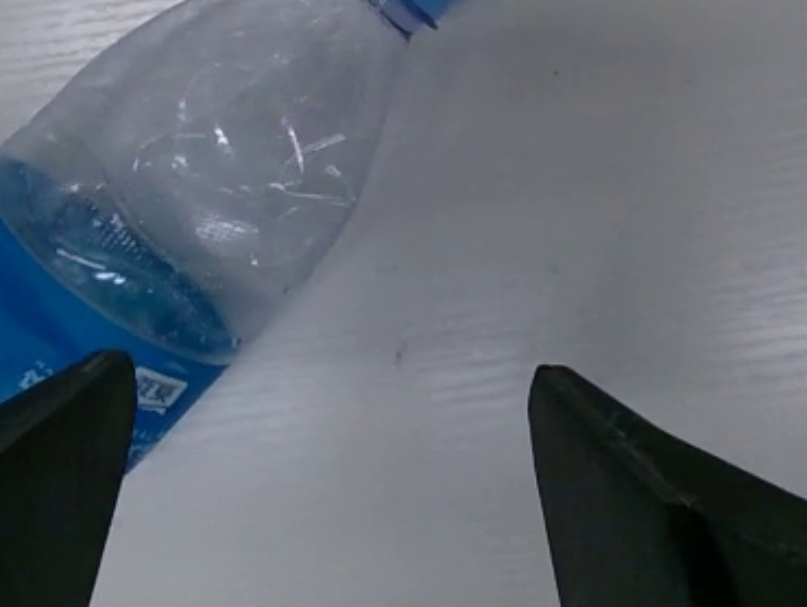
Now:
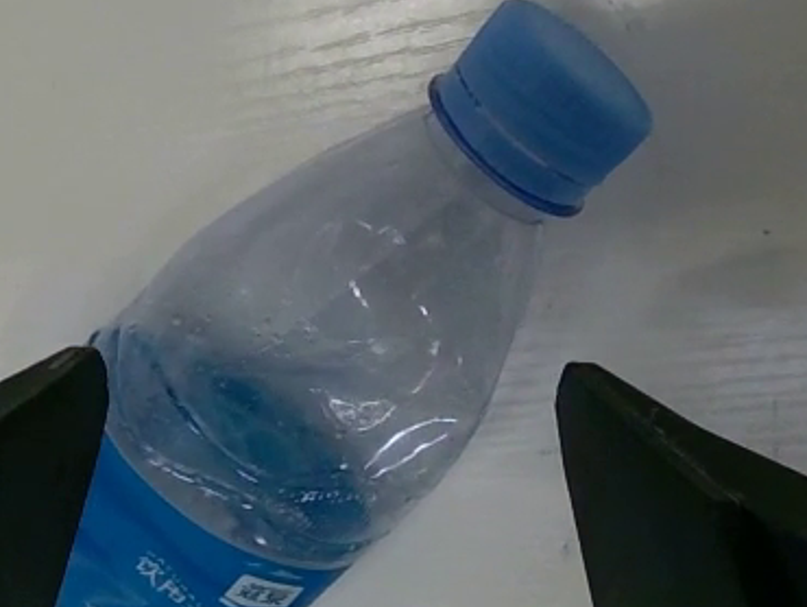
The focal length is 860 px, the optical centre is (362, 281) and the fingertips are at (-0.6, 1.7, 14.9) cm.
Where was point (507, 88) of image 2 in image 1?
out of view
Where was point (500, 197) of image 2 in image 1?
[394, 9]
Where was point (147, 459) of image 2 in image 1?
[55, 251]
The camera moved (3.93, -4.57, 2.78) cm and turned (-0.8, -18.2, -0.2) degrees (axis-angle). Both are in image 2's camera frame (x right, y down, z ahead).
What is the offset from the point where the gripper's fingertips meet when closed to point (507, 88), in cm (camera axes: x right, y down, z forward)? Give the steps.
Same point in image 1: out of view, so can't triangulate
Depth ≈ 13.2 cm
Right of the camera = (x - centre x) · depth / focal length = (507 - 362) · 13.2 / 860 = 2.2 cm
Down from the camera = (y - centre y) · depth / focal length = (88 - 281) · 13.2 / 860 = -3.0 cm
From the fingertips = (right, down, depth) - fingertips = (2.2, -3.0, 13.2) - (-0.6, 1.7, 14.9) = (2.8, -4.7, -1.7) cm
Would closing now pinch that exact spot? no
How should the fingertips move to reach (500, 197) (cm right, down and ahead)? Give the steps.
Same point in image 1: (394, 9)
Lens distortion: small
With the camera's turn undone = (394, 9) rotated by (0.8, 18.2, 0.2) degrees = (683, -22)
Parallax in y = -22 - 197 = -219 px
Pixels from centre = -22 - 281 = -303 px
Depth = (focal length · move down - pixels from centre · move ahead) / parallax = (860 · (-4.57) - (-303) · 2.78) / (-219) = (-3930.2 - (-842.34)) / (-219) = -3087.86 / (-219) = 14.1 cm
Right of the camera = (x - centre x) · depth / focal length = (500 - 362) · 14.1 / 860 = 2.3 cm
Down from the camera = (y - centre y) · depth / focal length = (197 - 281) · 14.1 / 860 = -1.4 cm
From the fingertips = (right, down, depth) - fingertips = (2.3, -1.4, 14.1) - (-0.6, 1.7, 14.9) = (2.9, -3.1, -0.8) cm
Would closing now pinch that exact spot? no
